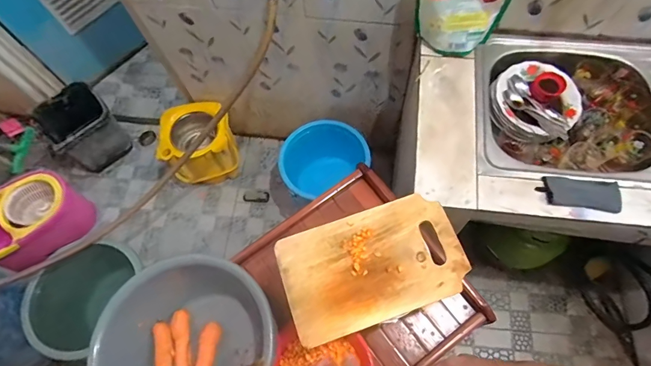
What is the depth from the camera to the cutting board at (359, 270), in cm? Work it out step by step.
Edges: (286, 297), (458, 238)
True size parallel to the image plane ≈ 29.7 cm
Apparent size = sqrt((458 - 286)^2 + (297 - 238)^2) = 182 px
Focal length ≈ 380 px
Depth = focal length * true size / apparent size = 380 * 29.7 / 182 = 62.0 cm
